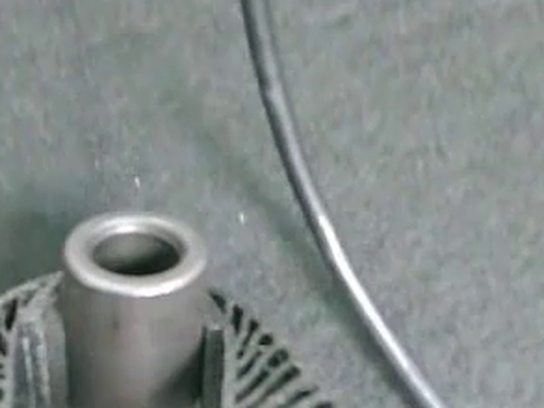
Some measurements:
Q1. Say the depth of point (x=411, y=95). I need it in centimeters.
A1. 15.8 cm

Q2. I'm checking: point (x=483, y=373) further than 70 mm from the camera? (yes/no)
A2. yes

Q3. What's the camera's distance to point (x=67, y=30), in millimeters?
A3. 163 mm

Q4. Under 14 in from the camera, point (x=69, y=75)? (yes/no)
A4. yes

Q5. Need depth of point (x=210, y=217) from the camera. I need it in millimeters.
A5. 151 mm

